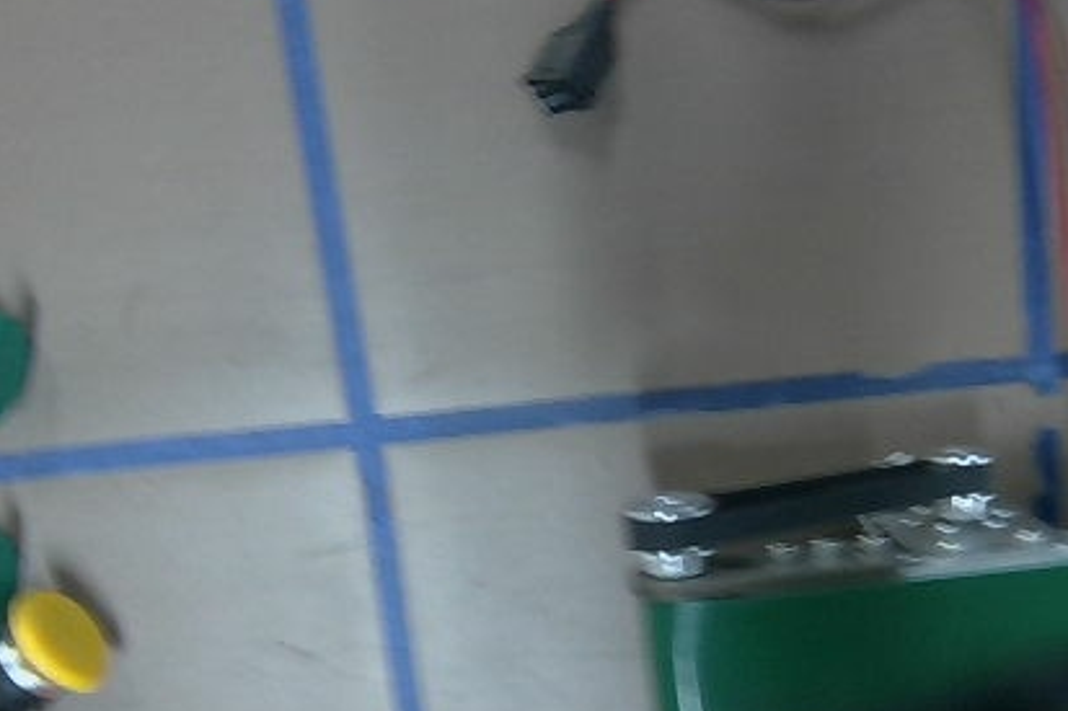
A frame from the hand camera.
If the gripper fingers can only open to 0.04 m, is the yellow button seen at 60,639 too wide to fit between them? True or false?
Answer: false
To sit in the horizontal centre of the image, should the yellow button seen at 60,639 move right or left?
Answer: right
